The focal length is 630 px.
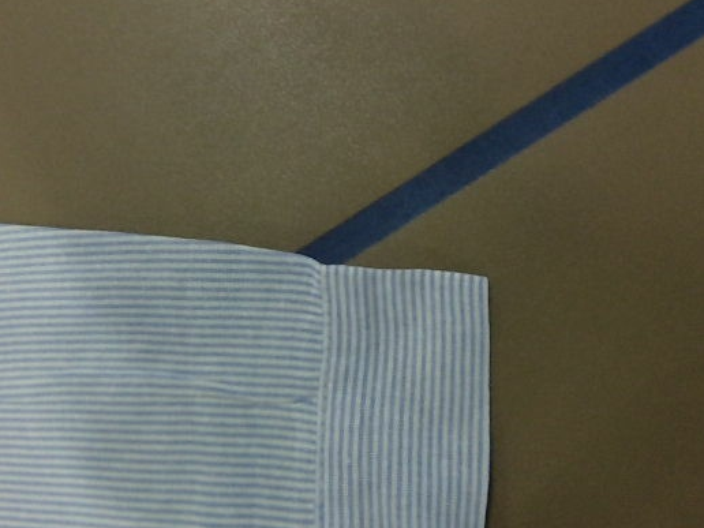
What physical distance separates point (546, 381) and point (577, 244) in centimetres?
3.7

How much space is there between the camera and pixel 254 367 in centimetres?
17.5

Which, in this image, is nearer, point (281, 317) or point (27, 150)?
point (281, 317)

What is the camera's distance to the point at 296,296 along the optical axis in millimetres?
174

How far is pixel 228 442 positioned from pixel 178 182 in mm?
77

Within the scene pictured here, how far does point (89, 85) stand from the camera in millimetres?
195

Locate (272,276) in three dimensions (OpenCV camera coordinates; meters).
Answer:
(-0.022, 0.003, 0.176)

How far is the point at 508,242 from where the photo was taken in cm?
16.9

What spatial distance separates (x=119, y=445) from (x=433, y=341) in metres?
0.094

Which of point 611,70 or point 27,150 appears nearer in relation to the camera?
point 611,70

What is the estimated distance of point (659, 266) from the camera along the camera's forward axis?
0.531 feet

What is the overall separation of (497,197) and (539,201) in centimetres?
1.1

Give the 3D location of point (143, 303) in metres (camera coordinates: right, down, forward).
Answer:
(-0.060, 0.011, 0.183)

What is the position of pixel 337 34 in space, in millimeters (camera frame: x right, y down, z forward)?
(-4, -66, 182)

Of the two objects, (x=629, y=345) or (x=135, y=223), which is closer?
(x=629, y=345)

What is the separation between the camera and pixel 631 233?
0.164 m

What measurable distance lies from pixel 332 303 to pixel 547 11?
0.099 meters

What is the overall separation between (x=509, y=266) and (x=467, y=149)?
0.112 feet

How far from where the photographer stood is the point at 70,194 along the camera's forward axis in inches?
7.60

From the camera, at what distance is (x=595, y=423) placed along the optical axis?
0.531ft

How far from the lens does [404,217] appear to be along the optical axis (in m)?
0.175
